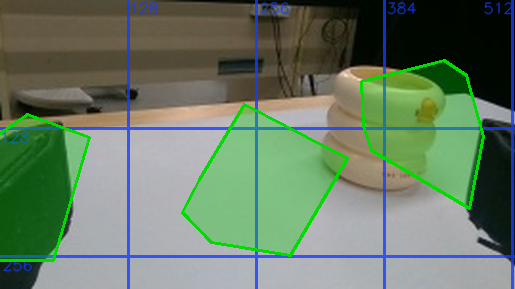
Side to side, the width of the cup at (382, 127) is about 9.6cm.
